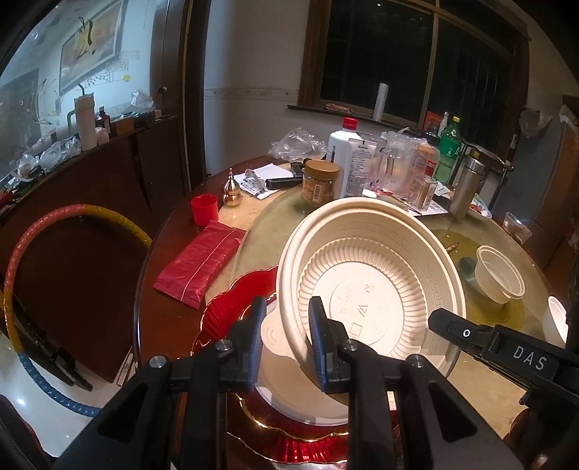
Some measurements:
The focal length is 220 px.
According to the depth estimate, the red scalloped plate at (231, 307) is 19.6 centimetres from the camera.
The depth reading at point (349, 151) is 35.3 centimetres.
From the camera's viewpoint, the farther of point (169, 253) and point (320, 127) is point (320, 127).
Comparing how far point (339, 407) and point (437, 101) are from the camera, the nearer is point (339, 407).
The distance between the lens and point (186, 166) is 145.6 centimetres.
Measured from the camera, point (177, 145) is 122.0 centimetres away.
